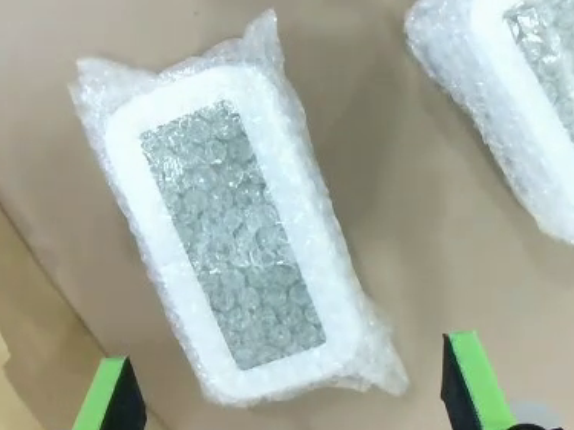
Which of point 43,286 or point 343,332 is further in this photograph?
point 43,286

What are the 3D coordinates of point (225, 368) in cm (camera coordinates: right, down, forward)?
(-2.6, 6.6, 23.2)

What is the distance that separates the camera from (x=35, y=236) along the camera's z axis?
27.9 cm

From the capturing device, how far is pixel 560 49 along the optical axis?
0.620 feet

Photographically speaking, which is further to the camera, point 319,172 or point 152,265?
point 319,172

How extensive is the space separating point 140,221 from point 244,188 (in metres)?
0.044

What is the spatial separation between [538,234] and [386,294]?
0.087m

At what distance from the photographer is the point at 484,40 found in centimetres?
18.8

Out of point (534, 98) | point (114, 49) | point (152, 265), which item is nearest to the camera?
point (534, 98)

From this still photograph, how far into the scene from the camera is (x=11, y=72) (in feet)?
0.843

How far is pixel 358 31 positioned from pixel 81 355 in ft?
0.709

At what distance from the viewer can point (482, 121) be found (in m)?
0.217

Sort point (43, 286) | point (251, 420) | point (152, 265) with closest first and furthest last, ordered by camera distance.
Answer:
point (152, 265), point (43, 286), point (251, 420)

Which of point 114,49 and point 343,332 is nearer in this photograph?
point 343,332

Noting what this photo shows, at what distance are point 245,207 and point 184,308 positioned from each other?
0.050 metres

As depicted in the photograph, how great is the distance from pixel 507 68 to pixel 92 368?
24.6 cm

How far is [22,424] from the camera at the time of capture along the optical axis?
309 millimetres

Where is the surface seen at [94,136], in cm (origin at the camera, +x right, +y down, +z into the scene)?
(-7.7, -3.1, 21.1)

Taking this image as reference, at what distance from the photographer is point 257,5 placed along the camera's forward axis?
0.818ft

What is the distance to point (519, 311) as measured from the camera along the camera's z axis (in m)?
0.287

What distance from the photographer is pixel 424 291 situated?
0.284 metres

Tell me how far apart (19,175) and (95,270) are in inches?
2.57

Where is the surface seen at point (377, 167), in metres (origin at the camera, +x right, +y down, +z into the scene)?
(0.044, -0.023, 0.268)
